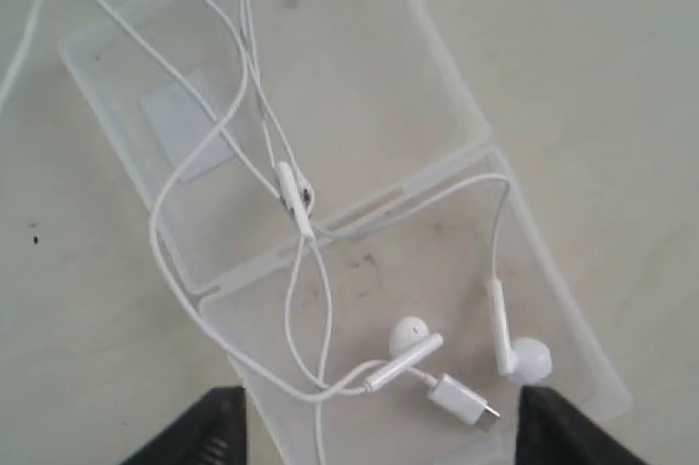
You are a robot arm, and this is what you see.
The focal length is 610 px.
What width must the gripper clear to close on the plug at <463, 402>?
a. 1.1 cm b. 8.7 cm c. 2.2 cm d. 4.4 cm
a

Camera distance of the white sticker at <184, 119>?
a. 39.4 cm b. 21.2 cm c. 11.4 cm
b

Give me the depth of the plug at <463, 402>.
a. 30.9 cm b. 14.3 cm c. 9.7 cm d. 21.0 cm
d

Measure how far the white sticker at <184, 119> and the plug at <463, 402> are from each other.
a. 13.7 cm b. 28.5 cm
a

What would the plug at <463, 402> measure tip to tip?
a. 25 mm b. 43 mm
a

